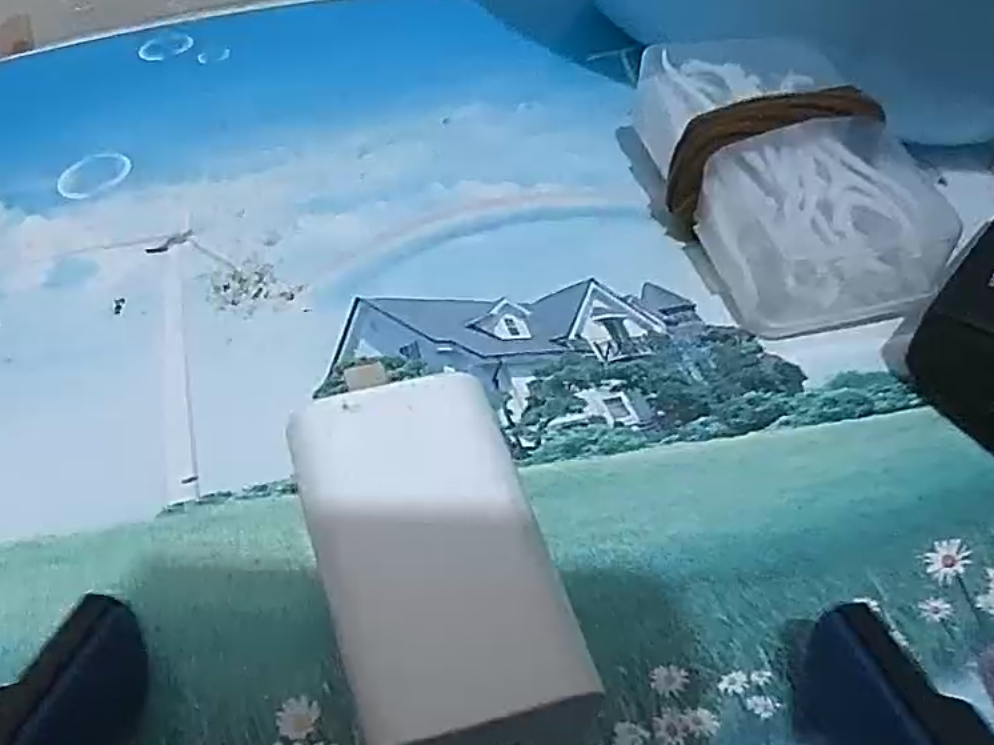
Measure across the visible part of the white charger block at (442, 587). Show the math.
Actual size: about 2.5 cm
Edge pixels: (332, 615), (551, 561)
Size in pixels = sqrt((551 - 332)^2 + (615 - 561)^2) = 226 px
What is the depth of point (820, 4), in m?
0.18
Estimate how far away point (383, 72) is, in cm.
23.8
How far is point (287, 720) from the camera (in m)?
0.11
